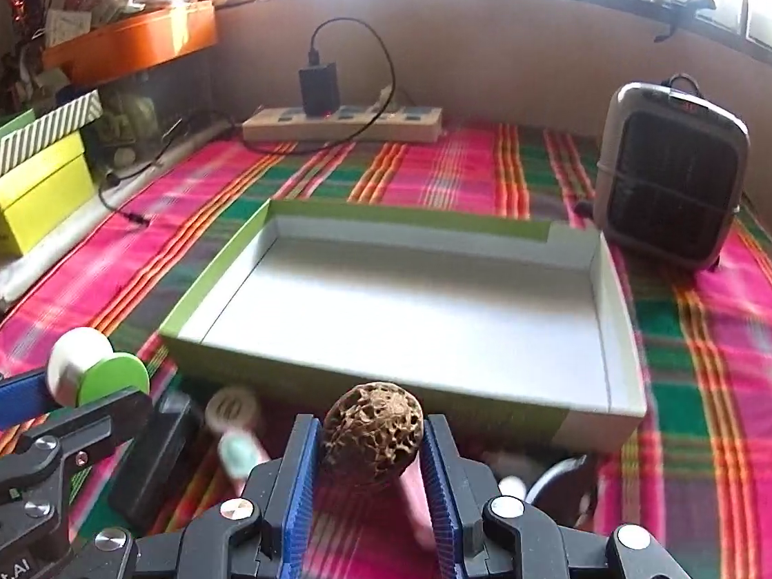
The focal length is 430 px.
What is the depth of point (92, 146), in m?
0.53
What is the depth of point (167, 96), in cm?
51.8
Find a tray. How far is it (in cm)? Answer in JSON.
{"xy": [504, 323], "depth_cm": 24.3}
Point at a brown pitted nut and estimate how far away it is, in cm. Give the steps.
Pixel: (374, 429)
Endpoints: (323, 435), (422, 435)
Size in pixels = 422 - 323 = 99 px
Physical size ≈ 2.7 cm
Distance from the camera = focal length × physical size / size in pixels = 430 × 2.7 / 99 = 11.7 cm
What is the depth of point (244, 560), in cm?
6.9
